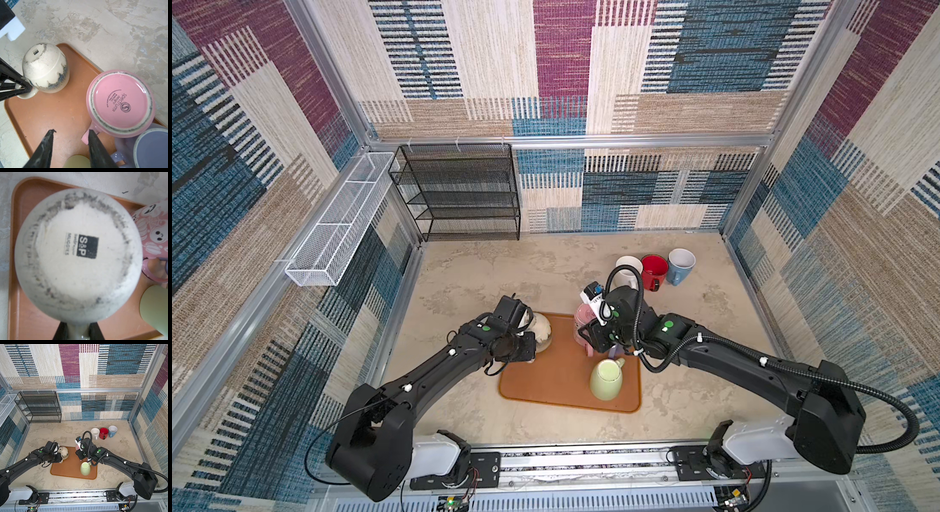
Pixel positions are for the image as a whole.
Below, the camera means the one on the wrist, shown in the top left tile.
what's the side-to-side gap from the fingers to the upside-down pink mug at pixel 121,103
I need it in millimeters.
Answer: 68 millimeters right
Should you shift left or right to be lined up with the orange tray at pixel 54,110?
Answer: left
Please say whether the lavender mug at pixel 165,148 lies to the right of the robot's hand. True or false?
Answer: true
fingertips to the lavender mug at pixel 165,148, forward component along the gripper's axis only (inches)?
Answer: 0.4 inches
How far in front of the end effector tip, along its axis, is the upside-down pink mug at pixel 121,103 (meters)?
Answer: 0.038 meters
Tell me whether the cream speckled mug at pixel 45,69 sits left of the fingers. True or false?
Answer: true
